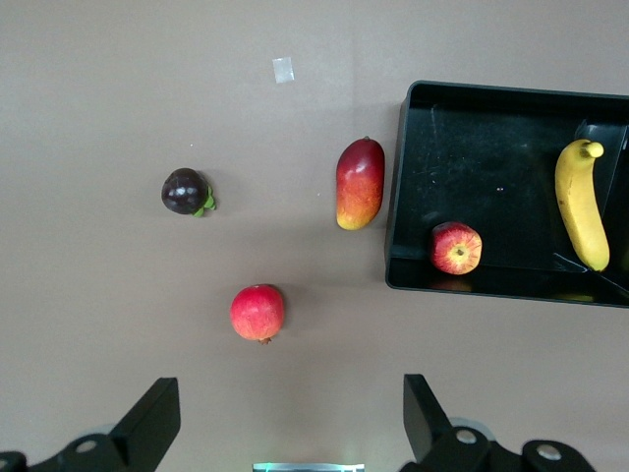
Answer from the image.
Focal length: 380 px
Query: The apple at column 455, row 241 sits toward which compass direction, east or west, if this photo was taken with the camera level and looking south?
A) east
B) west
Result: B) west
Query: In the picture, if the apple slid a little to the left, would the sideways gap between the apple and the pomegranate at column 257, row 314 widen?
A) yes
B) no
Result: B) no
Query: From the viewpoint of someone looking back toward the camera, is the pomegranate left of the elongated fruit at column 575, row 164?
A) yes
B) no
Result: B) no
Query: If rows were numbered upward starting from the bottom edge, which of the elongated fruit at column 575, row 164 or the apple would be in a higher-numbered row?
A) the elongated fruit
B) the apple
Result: A) the elongated fruit
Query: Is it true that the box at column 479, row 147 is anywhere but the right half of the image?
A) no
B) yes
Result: A) no
